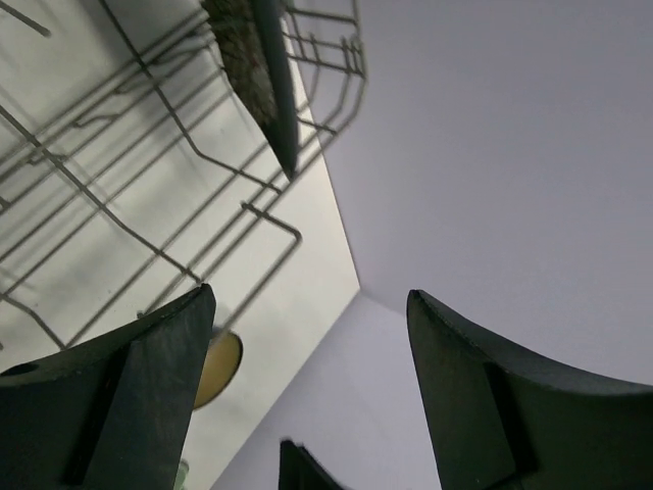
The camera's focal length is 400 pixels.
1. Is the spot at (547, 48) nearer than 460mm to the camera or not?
yes
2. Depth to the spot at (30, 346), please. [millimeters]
I'd say 401mm.
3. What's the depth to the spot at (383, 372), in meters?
The spot at (383, 372) sits about 0.929m away.
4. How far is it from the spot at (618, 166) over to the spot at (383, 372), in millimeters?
Close to 686mm.
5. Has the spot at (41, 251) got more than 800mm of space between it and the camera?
no
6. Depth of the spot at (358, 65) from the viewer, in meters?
I'd estimate 0.399m.
